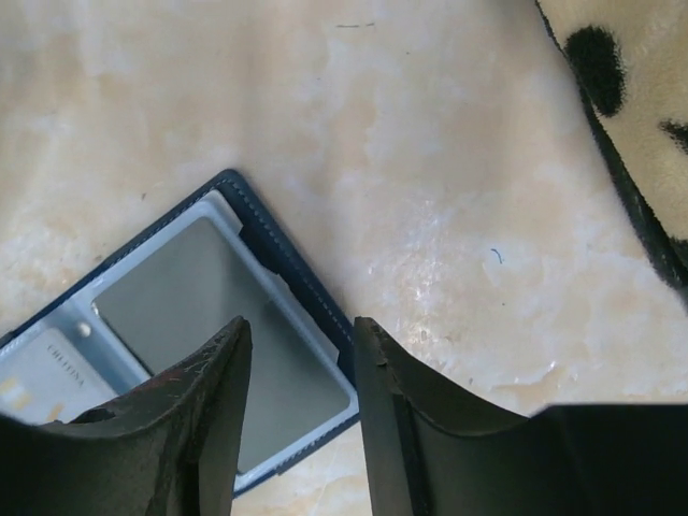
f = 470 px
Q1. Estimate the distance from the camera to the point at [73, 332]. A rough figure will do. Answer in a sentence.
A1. It's 16 centimetres away.

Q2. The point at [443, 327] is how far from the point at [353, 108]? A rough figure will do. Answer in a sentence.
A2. It's about 9 centimetres.

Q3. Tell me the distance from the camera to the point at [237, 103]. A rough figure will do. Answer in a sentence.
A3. Its depth is about 16 centimetres.

